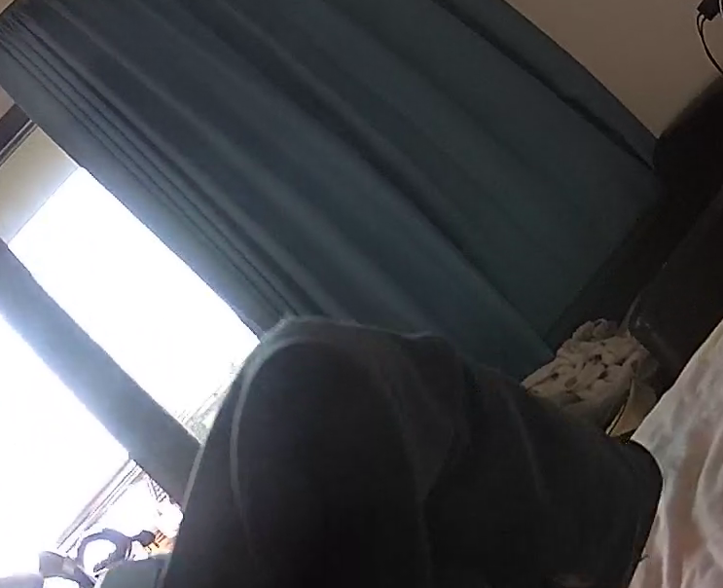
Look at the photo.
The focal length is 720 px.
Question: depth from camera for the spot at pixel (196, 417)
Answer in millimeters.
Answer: 1966mm

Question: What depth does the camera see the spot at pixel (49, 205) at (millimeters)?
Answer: 2052mm

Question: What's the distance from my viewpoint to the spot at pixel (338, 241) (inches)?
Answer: 72in

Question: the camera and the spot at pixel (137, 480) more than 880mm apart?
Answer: Yes

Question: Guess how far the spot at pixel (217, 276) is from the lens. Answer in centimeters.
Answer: 178cm

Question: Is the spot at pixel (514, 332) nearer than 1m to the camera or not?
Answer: No

